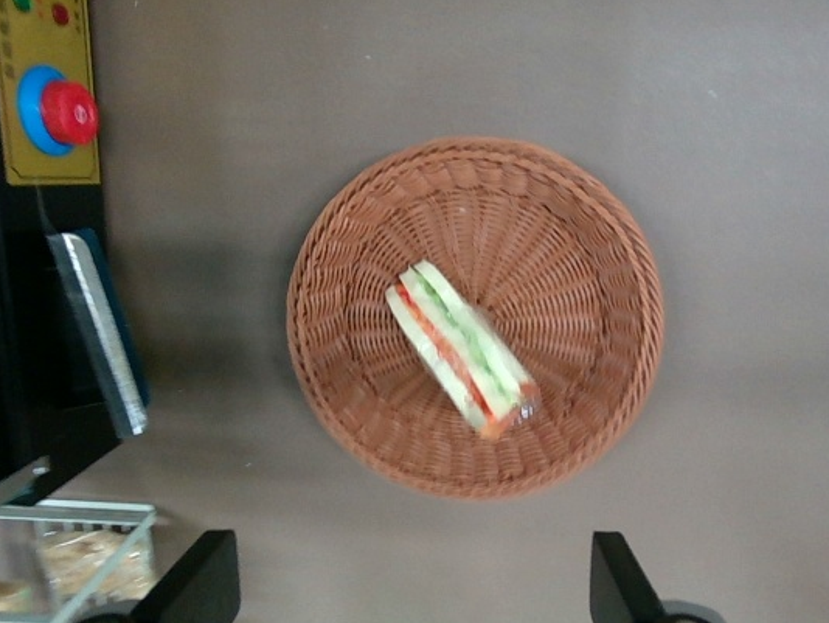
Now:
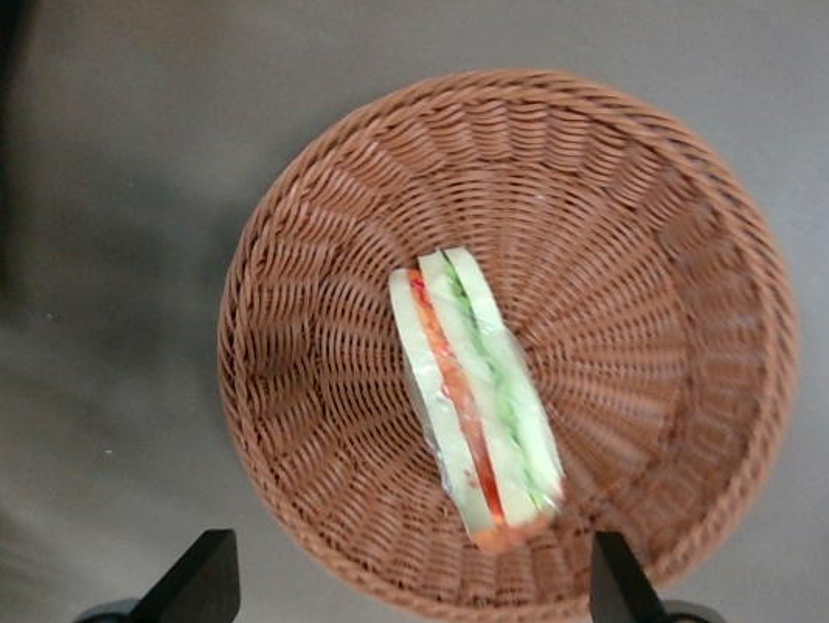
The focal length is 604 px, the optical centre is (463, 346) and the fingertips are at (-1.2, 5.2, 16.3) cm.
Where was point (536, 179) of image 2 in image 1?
[456, 199]
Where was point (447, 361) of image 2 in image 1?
[436, 337]
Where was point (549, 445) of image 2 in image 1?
[510, 367]
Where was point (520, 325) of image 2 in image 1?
[478, 296]
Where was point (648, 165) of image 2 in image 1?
[520, 171]
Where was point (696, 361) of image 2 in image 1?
[602, 278]
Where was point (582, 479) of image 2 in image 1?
[557, 379]
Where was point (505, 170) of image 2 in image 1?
[434, 200]
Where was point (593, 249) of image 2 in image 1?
[508, 231]
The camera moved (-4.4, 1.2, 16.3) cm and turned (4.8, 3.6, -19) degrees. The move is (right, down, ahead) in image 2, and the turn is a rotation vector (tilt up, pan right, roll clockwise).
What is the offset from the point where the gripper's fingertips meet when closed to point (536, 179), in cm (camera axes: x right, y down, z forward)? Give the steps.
Same point in image 1: (456, 199)
Lens distortion: small
With the camera's turn undone = (456, 199) rotated by (-4.8, -3.6, 19) degrees = (458, 250)
Parallax in x = 458 - 536 = -78 px
Pixels from centre = 458 - 463 = -5 px
Depth = (focal length * move right - pixels from centre * move ahead) / parallax = (604 * (-4.4) - (-5) * 16.3) / (-78) = (-2657.6 - (-81.5)) / (-78) = -2576.1 / (-78) = 33.0 cm
Right of the camera = (x - centre x) * depth / focal length = (536 - 463) * 33.0 / 604 = 4.0 cm
Down from the camera = (y - centre y) * depth / focal length = (179 - 346) * 33.0 / 604 = -9.1 cm
From the fingertips = (right, down, depth) - fingertips = (4.0, -9.1, 33.0) - (-1.2, 5.2, 16.3) = (5.2, -14.3, 16.7) cm
Between the fingers? no
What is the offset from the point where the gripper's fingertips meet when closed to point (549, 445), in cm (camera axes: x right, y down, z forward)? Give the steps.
Same point in image 1: (510, 367)
Lens distortion: small
With the camera's turn undone = (510, 367) rotated by (-4.8, -3.6, 19) degrees = (455, 425)
Parallax in x = 455 - 549 = -94 px
Pixels from centre = 455 - 463 = -8 px
Depth = (focal length * move right - pixels from centre * move ahead) / parallax = (604 * (-4.4) - (-8) * 16.3) / (-94) = (-2657.6 - (-130.4)) / (-94) = -2527.2 / (-94) = 26.9 cm
Right of the camera = (x - centre x) * depth / focal length = (549 - 463) * 26.9 / 604 = 3.8 cm
Down from the camera = (y - centre y) * depth / focal length = (445 - 346) * 26.9 / 604 = 4.4 cm
From the fingertips = (right, down, depth) - fingertips = (3.8, 4.4, 26.9) - (-1.2, 5.2, 16.3) = (5.0, -0.8, 10.6) cm
Between the fingers? no
